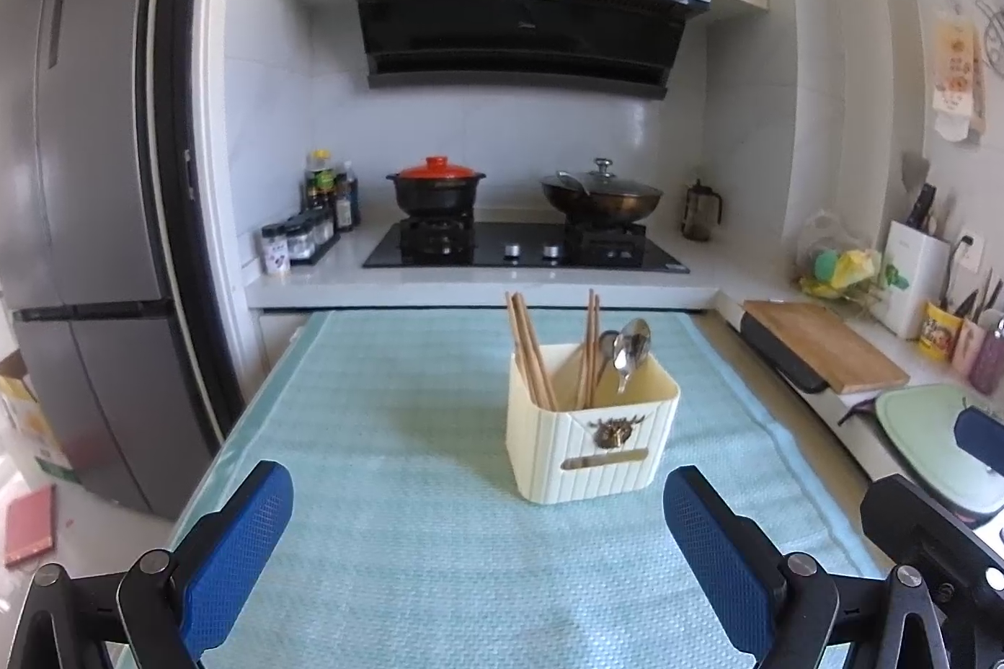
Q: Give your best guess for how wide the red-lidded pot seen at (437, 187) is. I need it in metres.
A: Just about 0.198 metres.
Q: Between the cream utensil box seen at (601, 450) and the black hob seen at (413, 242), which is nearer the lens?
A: Closer: the cream utensil box
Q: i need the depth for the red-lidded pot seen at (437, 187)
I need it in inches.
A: The depth is 39.2 inches.
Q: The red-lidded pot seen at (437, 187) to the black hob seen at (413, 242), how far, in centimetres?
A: My estimate is 14.4 centimetres.
